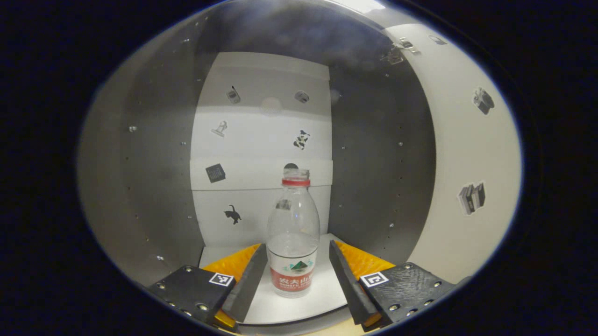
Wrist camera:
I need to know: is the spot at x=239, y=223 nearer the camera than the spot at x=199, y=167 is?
nope

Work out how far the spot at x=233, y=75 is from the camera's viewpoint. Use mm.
293 mm

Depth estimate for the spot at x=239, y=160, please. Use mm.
323 mm

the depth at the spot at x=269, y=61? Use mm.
324 mm

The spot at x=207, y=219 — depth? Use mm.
301 mm

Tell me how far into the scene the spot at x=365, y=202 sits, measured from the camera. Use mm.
295 mm

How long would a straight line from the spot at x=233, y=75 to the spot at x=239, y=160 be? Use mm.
264 mm

